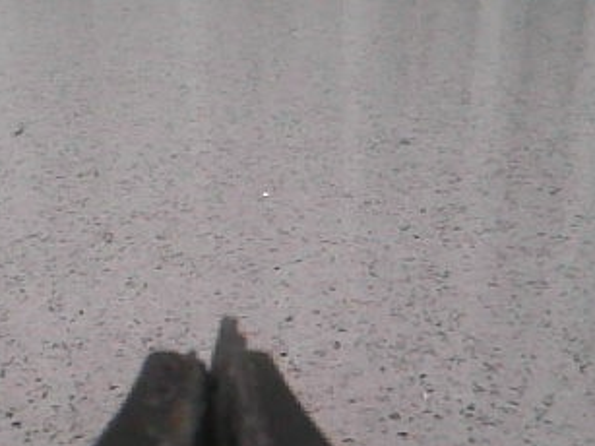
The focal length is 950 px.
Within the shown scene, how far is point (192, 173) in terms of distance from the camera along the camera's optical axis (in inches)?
15.90

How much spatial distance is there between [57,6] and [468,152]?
1.260 feet

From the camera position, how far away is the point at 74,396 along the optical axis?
0.852 feet

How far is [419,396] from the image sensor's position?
26.5 cm

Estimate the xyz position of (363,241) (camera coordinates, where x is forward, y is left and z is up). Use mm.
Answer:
(349, -24, -7)

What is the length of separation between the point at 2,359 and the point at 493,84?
0.334 m

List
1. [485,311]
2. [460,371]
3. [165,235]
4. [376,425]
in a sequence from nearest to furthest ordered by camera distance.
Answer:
[376,425]
[460,371]
[485,311]
[165,235]

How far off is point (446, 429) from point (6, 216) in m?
0.195

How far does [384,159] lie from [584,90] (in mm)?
153

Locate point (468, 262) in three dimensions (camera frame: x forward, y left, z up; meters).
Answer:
(0.337, -0.059, -0.014)

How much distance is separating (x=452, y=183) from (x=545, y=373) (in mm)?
136

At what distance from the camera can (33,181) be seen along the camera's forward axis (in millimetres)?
394

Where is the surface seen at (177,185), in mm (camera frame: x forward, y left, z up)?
(393, 50, 16)

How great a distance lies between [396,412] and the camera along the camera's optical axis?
0.259m

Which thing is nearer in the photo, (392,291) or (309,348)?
(309,348)

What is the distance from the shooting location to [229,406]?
0.351ft

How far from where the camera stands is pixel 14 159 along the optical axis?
0.414 metres

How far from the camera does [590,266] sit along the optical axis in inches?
13.22

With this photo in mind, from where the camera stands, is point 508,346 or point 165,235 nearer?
point 508,346

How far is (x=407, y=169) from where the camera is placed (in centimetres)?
41.2

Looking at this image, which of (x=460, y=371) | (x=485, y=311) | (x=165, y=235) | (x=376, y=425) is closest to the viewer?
(x=376, y=425)

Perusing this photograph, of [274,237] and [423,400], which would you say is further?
[274,237]

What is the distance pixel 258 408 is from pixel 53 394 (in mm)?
173
